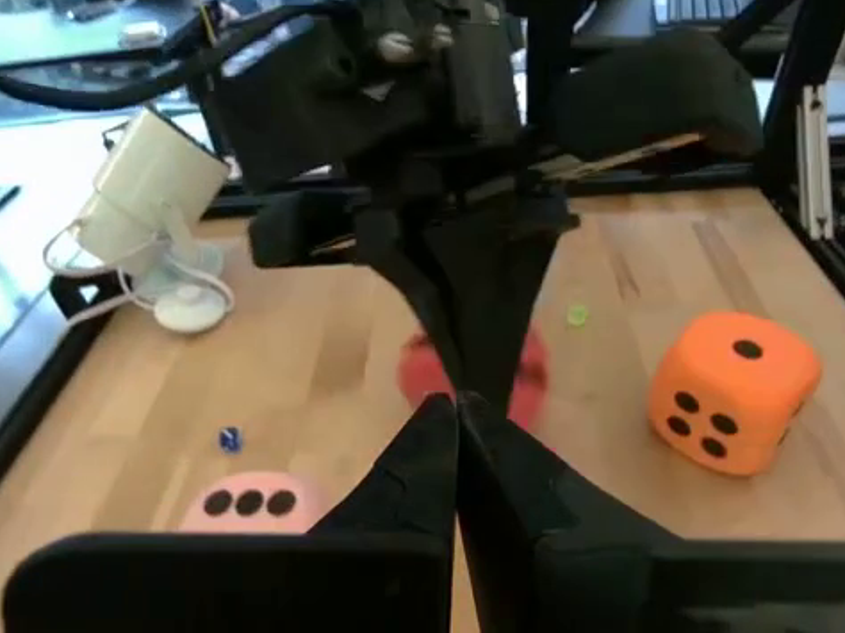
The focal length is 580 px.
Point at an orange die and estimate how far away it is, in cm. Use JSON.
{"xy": [738, 368], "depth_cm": 37.4}
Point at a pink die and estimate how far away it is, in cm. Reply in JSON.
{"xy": [255, 501], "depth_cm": 34.6}
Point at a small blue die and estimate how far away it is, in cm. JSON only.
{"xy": [229, 435], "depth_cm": 46.7}
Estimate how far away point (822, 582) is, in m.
0.036
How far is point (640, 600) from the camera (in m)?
0.039
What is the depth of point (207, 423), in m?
0.494
